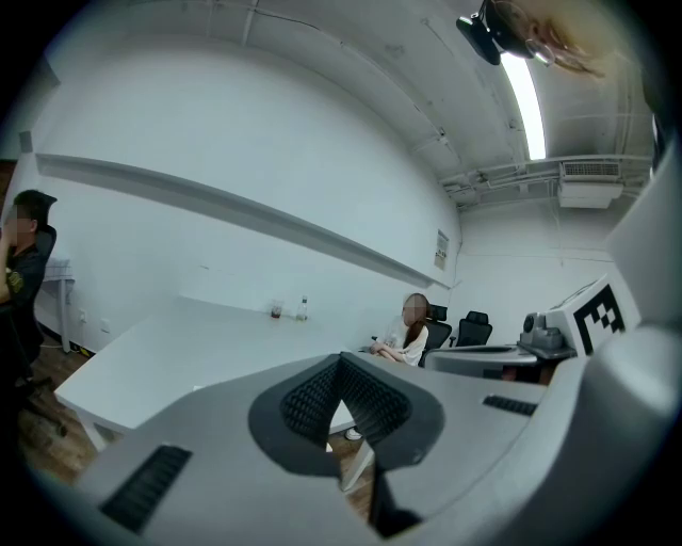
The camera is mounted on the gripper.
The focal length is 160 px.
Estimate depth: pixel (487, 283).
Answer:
roughly 216.6 centimeters
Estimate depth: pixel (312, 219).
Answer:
roughly 113.7 centimeters
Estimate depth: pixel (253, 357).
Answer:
roughly 50.8 centimeters
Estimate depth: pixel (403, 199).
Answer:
roughly 169.4 centimeters
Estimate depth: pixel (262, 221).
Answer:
roughly 107.6 centimeters
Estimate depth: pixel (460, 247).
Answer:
roughly 266.5 centimeters
